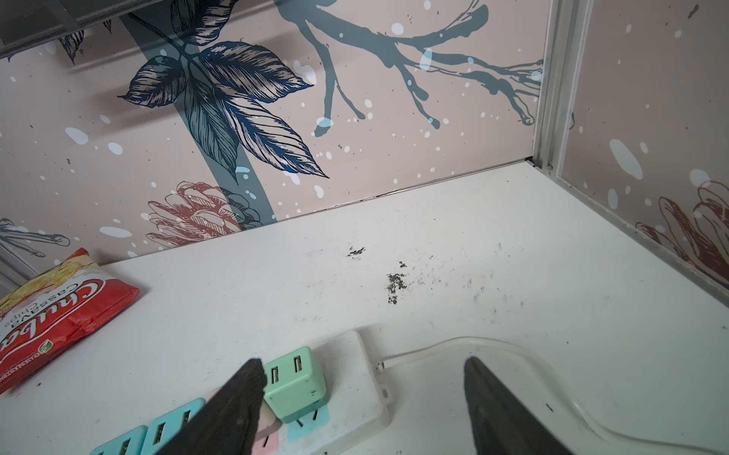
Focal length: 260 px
**Question:** Sideways, where's the teal plug at (294, 392) compared to the fingertips (mm)? Roughly is fine. Tell me briefly.
**Answer:** From here, 49 mm left.

**Question:** So how far away from us is the teal plug at (294, 392) in this picture (mm)? Roughly is fine. Tell me briefly.
**Answer:** Roughly 190 mm from the viewpoint.

**Question:** I need the distance between the fingertips and the white power strip at (360, 399). In mm, please. Roughly is fine. Tell me briefly.
**Answer:** 143 mm away.

**Question:** in gripper frame, up/down to the teal plug at (294, 392) (mm)? Roughly is fine. Answer in a sentence.
**Answer:** The teal plug at (294, 392) is 103 mm down.

